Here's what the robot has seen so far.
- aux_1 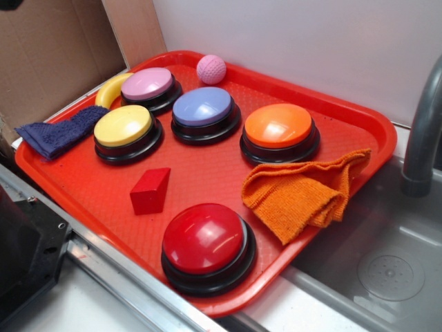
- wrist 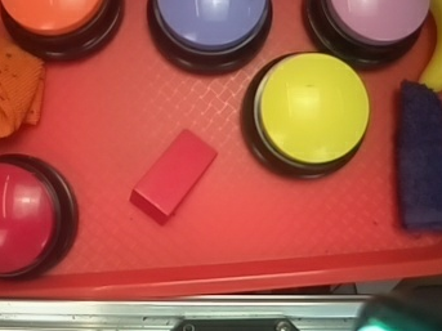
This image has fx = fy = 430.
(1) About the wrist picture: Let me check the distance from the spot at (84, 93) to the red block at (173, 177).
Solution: 89mm
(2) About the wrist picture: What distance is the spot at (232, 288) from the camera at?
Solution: 280mm
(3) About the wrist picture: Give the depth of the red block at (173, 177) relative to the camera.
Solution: 284mm
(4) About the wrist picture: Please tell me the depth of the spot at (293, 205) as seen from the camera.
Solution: 302mm
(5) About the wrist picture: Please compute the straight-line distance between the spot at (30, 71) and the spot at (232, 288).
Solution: 198mm
